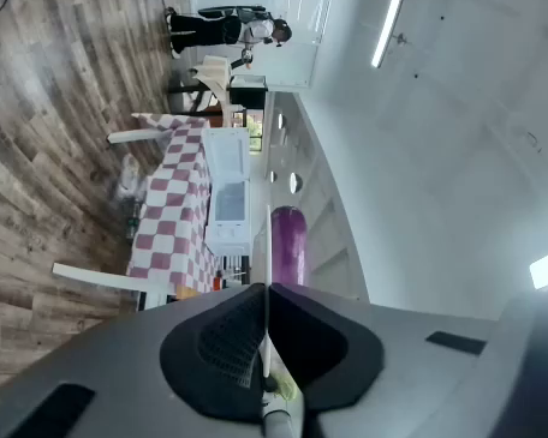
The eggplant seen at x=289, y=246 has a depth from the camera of 16 centimeters.
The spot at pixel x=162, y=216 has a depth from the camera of 68 centimeters.
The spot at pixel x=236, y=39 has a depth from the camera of 156 centimeters.
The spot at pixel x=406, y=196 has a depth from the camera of 238 centimeters.
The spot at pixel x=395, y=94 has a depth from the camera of 247 centimeters.
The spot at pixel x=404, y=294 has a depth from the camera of 176 centimeters.
